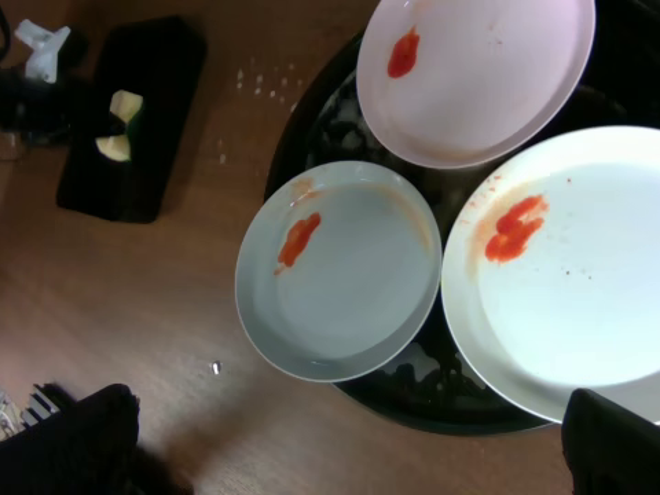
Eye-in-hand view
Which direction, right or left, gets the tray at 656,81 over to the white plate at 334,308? Left
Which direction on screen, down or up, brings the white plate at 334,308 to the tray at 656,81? Up
